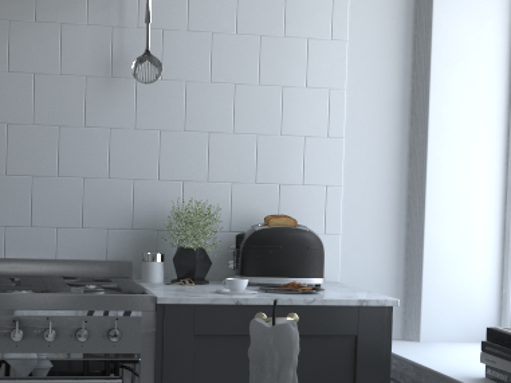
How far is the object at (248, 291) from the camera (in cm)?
358.2
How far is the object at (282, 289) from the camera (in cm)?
365.3
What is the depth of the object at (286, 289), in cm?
369.8
